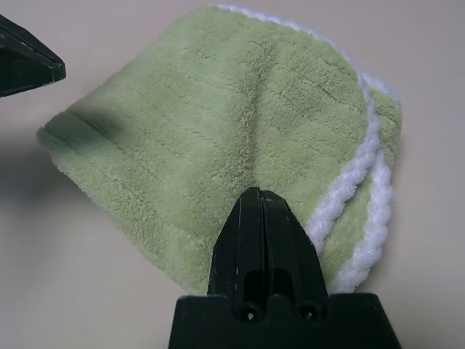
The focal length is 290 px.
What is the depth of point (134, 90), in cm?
15.2
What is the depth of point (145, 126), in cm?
14.2
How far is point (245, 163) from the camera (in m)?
0.129
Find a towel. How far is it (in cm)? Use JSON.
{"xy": [241, 99], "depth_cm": 13.8}
